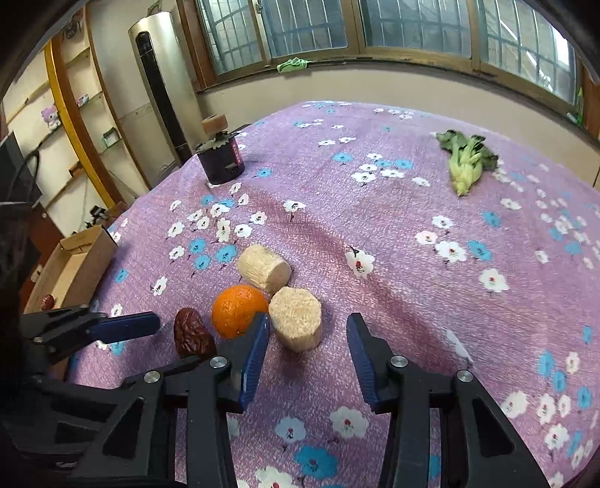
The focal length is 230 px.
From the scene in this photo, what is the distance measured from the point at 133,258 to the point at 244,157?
0.226 metres

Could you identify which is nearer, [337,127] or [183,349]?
[183,349]

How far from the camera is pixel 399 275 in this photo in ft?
0.502

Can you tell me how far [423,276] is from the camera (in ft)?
0.488

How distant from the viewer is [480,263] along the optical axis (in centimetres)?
14.5

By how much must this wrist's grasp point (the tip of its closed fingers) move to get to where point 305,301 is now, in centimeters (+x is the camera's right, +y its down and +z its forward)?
(-0.2, -1.2, 0.1)

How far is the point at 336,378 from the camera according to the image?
0.388ft

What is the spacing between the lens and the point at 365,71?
0.840 m

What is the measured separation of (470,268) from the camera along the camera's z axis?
14.4 centimetres

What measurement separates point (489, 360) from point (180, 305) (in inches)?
9.09

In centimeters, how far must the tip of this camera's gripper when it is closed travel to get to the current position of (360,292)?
4.3

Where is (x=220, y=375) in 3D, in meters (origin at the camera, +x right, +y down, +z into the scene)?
(-0.031, 0.042, 0.071)

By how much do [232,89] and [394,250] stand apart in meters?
1.803

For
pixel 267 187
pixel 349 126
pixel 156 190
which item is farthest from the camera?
pixel 349 126

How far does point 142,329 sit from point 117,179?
209.8 cm

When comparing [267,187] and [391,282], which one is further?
[267,187]

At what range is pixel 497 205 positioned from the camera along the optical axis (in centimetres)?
18.3

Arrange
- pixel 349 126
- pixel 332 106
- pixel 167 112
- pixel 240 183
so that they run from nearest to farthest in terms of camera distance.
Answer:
pixel 240 183 < pixel 349 126 < pixel 332 106 < pixel 167 112

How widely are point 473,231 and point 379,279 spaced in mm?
116

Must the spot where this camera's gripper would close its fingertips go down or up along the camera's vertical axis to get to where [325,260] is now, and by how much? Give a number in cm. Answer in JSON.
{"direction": "up", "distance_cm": 3.5}

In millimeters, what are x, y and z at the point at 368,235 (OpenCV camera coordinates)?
(51, -19, 184)

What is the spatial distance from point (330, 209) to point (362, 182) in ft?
0.190

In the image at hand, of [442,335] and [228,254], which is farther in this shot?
[228,254]

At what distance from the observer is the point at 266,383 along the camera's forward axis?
122 millimetres

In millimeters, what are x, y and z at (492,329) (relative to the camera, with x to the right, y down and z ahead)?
(124, 47, 111)

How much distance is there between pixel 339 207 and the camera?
212 millimetres

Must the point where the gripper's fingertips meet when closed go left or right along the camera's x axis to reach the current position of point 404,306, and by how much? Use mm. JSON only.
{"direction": "right", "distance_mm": 56}
